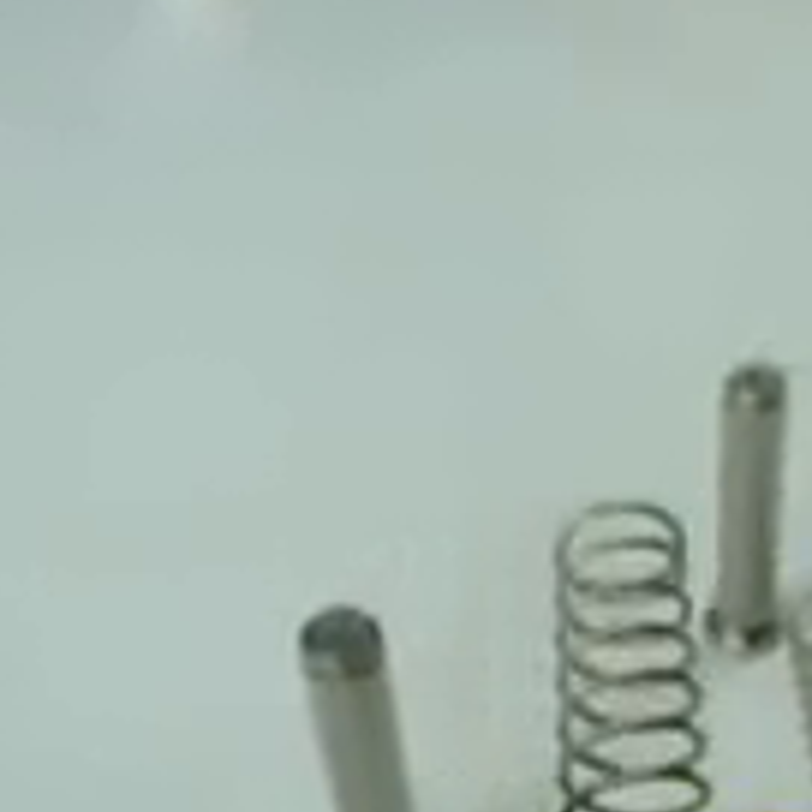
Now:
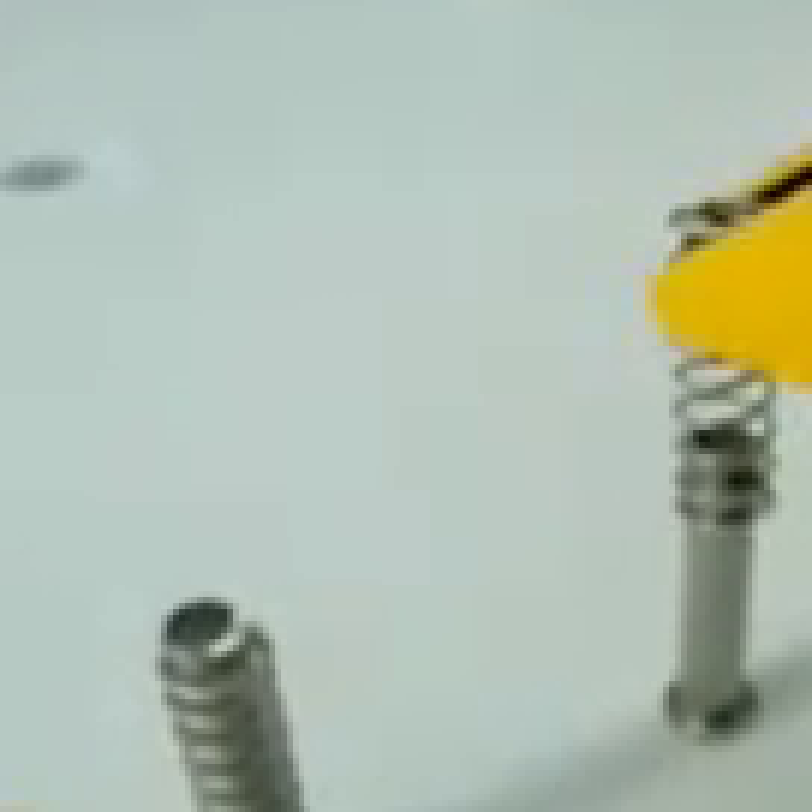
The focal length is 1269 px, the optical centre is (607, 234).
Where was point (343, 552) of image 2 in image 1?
[10, 734]
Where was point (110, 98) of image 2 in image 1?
out of view
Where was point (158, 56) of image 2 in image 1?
out of view
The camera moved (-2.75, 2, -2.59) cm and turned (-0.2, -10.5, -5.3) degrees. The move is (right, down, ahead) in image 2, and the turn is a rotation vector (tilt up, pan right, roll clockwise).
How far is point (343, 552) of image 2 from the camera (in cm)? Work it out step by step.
Match in image 1: (10, 734)
Lens distortion: too large to triangulate
Depth by eye ≈ 25.7 cm
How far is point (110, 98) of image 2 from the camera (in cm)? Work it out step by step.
Match in image 1: out of view, so can't triangulate
Depth by eye ≈ 55.2 cm
